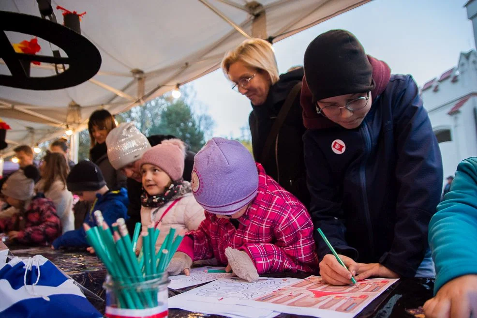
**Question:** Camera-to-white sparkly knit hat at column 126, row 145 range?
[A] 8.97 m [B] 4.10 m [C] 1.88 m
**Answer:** C

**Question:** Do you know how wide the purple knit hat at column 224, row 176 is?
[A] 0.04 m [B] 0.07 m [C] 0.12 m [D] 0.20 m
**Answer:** D

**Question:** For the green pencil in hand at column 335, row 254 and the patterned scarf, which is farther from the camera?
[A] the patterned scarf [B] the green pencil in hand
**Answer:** A

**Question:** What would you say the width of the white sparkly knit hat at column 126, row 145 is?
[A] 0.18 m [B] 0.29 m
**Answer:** A

